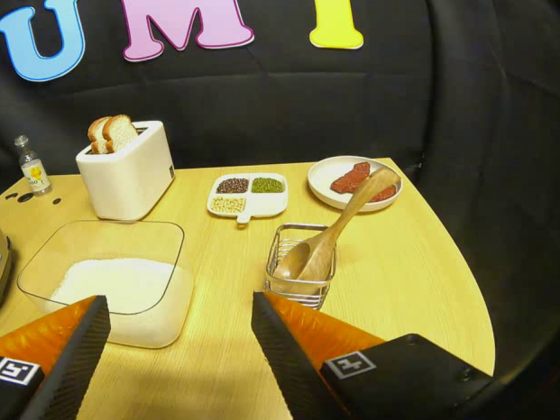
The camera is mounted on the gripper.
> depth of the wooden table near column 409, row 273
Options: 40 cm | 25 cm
40 cm
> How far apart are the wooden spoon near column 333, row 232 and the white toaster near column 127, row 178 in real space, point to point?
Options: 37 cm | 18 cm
37 cm
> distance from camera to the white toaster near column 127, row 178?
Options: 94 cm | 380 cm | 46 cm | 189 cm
46 cm
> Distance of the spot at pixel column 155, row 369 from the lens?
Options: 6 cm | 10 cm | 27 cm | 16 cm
27 cm
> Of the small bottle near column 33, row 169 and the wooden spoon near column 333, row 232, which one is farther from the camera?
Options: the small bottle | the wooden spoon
the small bottle
